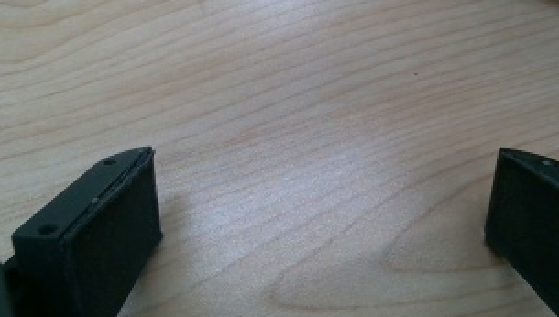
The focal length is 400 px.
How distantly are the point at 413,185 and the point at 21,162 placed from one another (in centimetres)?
10.7

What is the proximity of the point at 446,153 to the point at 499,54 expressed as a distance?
0.142 ft

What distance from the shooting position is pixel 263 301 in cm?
9.3

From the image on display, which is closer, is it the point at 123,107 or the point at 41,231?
the point at 41,231

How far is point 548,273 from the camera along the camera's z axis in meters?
0.07

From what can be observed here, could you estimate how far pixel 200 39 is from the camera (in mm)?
130

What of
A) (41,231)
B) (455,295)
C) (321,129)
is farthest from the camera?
(321,129)

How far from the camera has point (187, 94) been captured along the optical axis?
0.393 ft

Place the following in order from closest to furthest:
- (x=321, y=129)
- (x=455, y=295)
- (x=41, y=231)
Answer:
(x=41, y=231) < (x=455, y=295) < (x=321, y=129)

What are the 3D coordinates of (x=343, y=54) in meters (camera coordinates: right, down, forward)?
(0.021, -0.034, 0.126)

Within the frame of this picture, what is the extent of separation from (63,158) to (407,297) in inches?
3.82

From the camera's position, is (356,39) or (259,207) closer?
(259,207)

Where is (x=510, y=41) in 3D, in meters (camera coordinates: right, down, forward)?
(0.076, -0.039, 0.128)

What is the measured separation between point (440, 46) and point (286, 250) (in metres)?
0.08

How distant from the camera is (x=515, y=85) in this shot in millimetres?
120

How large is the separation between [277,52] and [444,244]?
7.5 cm

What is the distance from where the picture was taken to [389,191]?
0.345 feet

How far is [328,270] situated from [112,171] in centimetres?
5.4

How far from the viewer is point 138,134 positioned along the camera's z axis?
114 mm

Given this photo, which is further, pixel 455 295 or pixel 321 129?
pixel 321 129

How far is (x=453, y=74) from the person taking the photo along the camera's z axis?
0.400 ft

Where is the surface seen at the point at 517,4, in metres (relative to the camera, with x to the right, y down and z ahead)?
(0.084, -0.054, 0.135)

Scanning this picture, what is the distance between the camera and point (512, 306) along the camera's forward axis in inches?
3.60
